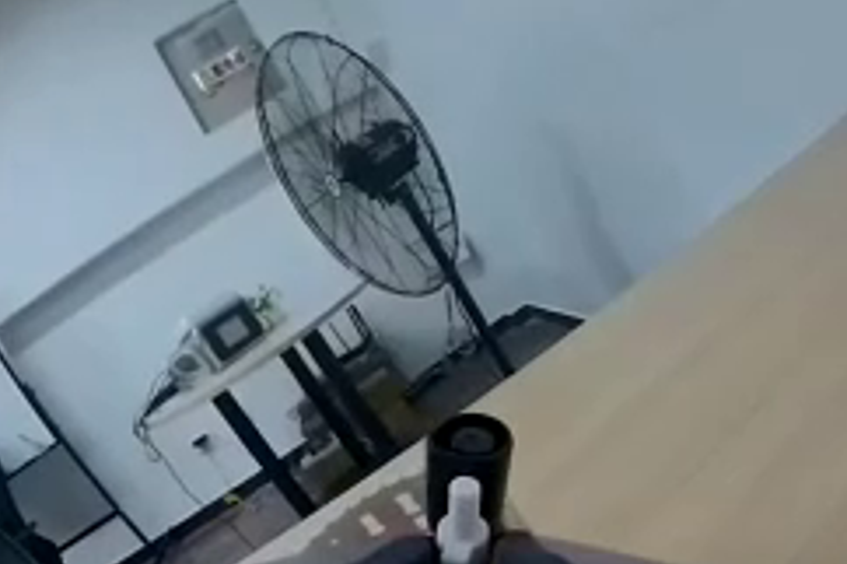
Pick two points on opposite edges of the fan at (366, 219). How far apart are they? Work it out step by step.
Actual size ≈ 38.9 cm
Endpoints: (322, 242), (447, 179)
Size in the image = sqrt((447 - 322)^2 + (242 - 179)^2) = 140 px
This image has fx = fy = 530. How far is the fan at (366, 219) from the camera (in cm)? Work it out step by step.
Distance = focal length * actual size / size in the image = 530 * 38.9 / 140 = 147.3 cm
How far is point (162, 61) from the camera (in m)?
2.36
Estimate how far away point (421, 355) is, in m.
2.78
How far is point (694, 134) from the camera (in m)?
1.09
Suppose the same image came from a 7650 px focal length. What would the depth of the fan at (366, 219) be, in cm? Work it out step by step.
Distance = focal length * actual size / size in the image = 7650 * 38.9 / 140 = 2125.6 cm
